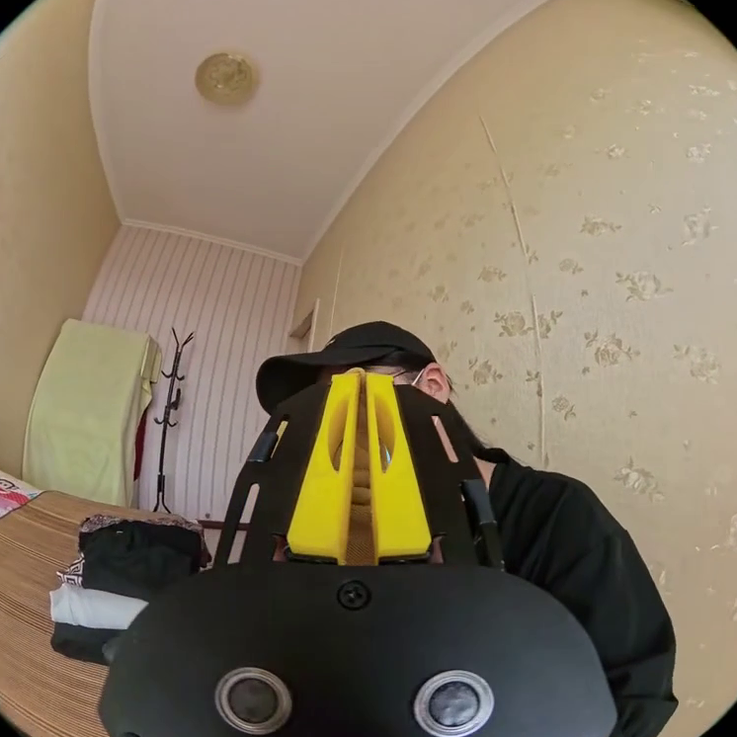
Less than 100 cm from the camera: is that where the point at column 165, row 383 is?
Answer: no
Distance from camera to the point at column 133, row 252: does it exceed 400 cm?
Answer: no
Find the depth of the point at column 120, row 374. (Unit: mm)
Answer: 1723 mm
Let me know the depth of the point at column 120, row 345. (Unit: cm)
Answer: 178.8 cm
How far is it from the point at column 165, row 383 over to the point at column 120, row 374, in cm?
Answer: 43.9 cm
